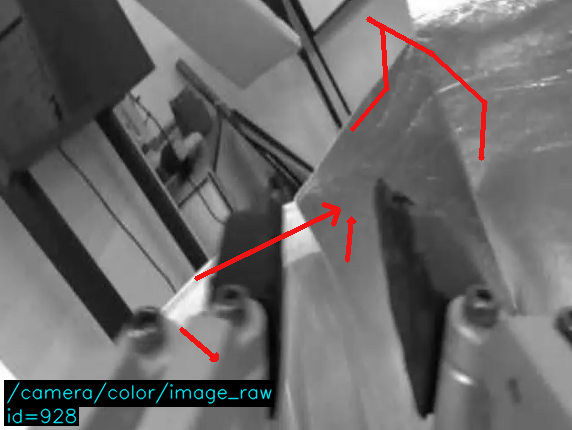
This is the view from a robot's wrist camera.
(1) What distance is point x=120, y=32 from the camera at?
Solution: 1.20 metres.
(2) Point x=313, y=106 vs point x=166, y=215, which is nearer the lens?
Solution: Point x=166, y=215.
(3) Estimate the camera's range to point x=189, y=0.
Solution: 1.50 metres.
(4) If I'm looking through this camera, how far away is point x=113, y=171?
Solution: 1.21 metres.
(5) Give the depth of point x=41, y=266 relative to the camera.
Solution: 0.82 metres.
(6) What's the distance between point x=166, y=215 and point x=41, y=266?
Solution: 0.46 metres.
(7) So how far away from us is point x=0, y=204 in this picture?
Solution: 0.79 metres.
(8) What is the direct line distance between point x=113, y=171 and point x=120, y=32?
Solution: 0.29 metres.
